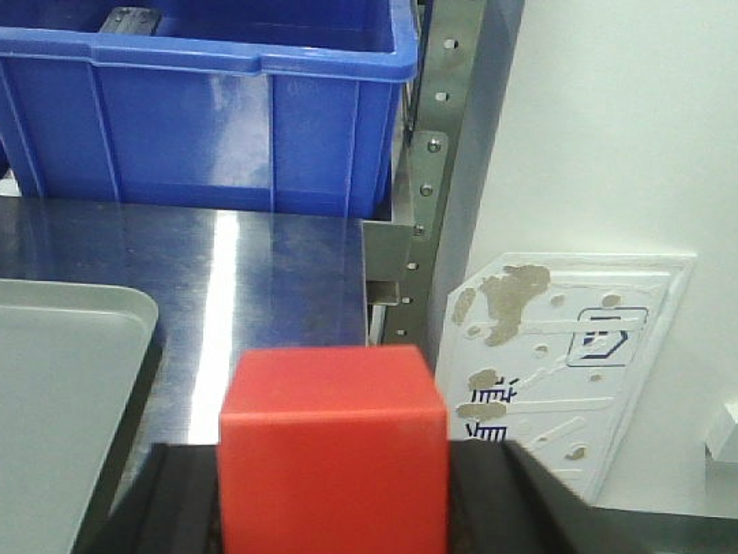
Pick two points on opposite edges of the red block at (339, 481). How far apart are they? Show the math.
Real size ≈ 3.3 cm
Edges: (219, 485), (446, 478)
Size in pixels = √((446 - 219)² + (485 - 478)²) = 227 px
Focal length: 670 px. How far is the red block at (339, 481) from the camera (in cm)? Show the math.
Depth = focal length · real size / size in pixels = 670 · 3.3 / 227 = 9.7 cm
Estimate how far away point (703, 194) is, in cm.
82.1
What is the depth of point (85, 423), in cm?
36.7
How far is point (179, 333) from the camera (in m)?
0.439
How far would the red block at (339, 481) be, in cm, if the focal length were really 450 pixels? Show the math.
Depth = focal length · real size / size in pixels = 450 · 3.3 / 227 = 6.5 cm
